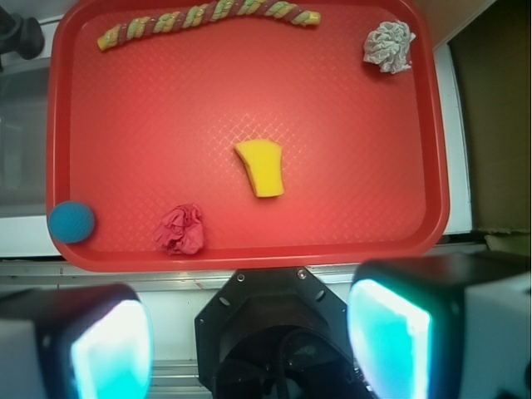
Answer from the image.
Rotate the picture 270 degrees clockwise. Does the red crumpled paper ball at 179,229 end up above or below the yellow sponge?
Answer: Below
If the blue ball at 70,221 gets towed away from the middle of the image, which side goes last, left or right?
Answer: Right
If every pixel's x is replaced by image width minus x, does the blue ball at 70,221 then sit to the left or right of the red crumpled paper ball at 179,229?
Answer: Right
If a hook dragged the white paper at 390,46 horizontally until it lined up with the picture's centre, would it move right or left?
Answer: Left
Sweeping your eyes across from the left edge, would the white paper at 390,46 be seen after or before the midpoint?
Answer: After
